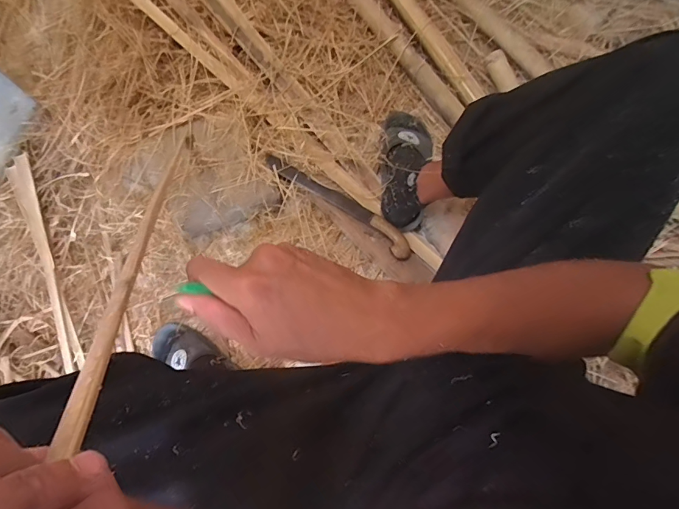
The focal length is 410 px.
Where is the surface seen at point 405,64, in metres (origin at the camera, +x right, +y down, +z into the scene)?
(0.137, -0.400, 0.872)

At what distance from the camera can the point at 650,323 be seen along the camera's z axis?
0.281m

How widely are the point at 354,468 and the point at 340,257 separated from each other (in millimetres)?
474

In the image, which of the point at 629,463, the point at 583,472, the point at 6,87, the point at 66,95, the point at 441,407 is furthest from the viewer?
the point at 66,95

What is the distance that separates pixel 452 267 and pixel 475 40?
2.125 ft

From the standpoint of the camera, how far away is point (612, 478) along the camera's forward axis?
0.796ft

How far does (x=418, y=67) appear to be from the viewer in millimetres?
859

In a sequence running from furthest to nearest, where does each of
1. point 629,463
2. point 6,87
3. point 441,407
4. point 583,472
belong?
point 6,87 > point 441,407 > point 583,472 > point 629,463

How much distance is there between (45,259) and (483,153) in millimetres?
780

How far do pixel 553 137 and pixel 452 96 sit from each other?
441 mm

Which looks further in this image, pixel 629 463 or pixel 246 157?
pixel 246 157

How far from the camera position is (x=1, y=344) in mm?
735

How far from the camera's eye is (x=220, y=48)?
2.723 feet

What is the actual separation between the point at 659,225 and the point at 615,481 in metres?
0.262

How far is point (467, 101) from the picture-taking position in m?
0.863

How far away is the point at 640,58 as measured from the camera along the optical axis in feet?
1.257

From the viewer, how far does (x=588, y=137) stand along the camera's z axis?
1.346ft

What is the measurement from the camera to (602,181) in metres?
0.393

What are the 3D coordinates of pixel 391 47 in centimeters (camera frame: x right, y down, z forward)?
(10.6, -43.6, 87.1)

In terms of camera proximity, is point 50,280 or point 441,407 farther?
point 50,280

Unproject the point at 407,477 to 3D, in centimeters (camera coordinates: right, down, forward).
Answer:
(5.8, 19.3, 36.1)

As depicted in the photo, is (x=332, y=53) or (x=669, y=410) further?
(x=332, y=53)

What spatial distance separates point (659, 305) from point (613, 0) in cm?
94.9
